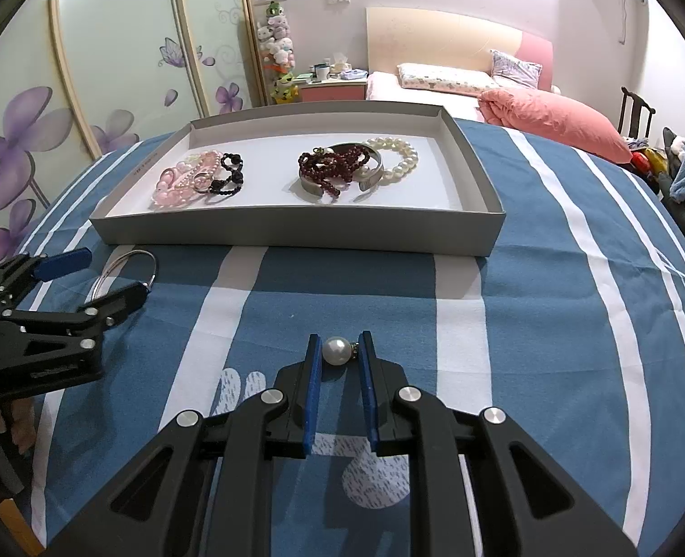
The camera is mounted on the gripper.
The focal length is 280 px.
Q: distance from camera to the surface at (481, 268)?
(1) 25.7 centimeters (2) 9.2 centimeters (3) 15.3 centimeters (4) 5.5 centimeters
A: 3
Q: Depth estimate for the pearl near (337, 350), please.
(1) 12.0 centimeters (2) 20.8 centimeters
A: 1
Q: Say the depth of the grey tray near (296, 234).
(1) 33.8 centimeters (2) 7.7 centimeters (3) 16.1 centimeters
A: 3
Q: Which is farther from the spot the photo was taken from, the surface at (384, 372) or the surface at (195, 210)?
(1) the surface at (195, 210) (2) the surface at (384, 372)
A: 1
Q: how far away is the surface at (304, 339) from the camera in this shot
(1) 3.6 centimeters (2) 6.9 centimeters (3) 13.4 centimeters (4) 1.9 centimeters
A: 3
